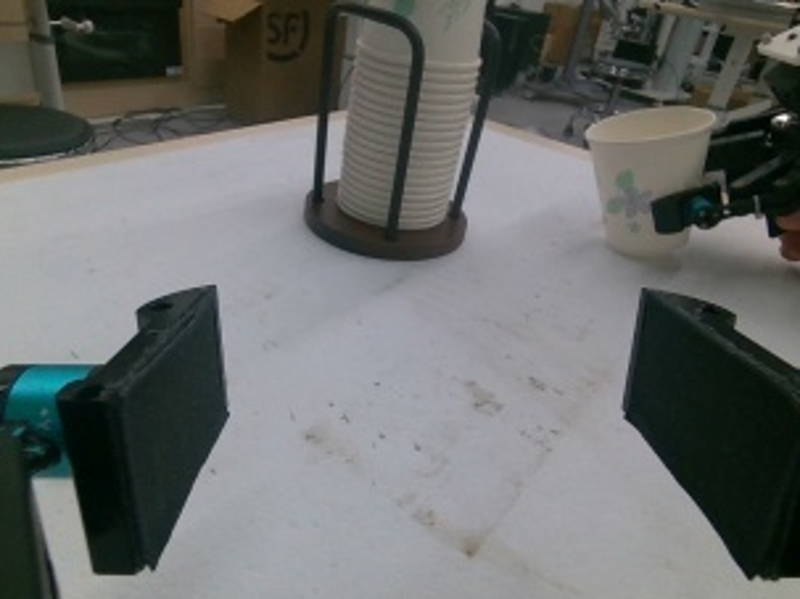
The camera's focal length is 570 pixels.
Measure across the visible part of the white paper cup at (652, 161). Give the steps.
Real span: about 10.1 cm
Endpoints: (652, 109), (652, 254)
Span in the image = 254 - 109 = 145 px
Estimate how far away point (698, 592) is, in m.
0.177
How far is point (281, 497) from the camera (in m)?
0.188
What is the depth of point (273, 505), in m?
0.185
